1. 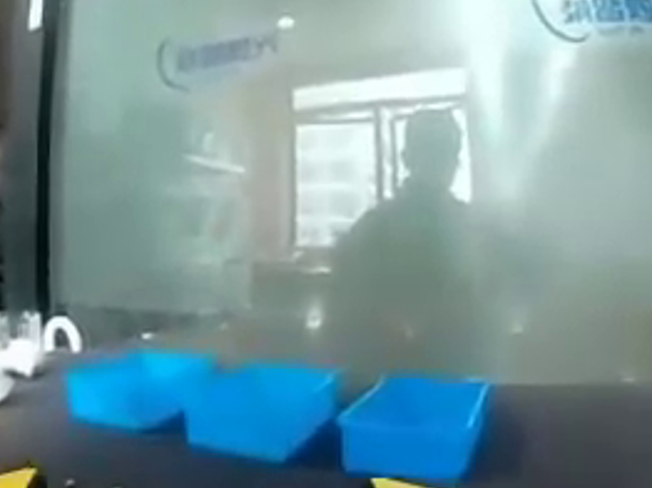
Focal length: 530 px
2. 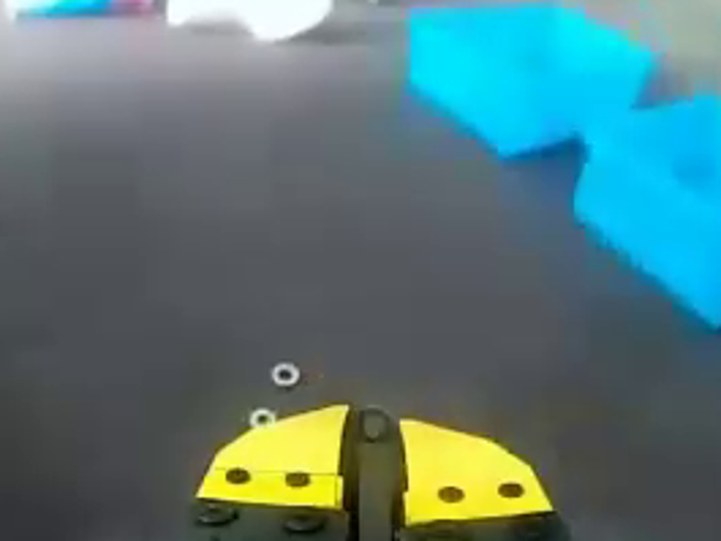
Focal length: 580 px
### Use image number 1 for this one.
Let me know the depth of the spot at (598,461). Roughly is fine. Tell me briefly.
Close to 0.41 meters.

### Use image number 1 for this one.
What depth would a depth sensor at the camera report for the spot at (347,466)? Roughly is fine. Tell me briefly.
Roughly 0.44 meters.

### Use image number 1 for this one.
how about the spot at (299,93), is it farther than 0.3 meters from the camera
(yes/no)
Yes

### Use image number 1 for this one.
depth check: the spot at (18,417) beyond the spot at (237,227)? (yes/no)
No

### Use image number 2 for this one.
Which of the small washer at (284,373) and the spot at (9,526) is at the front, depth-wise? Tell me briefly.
It looks like the spot at (9,526) is nearer.

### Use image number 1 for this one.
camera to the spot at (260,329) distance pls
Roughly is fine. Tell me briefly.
Approximately 0.83 meters.

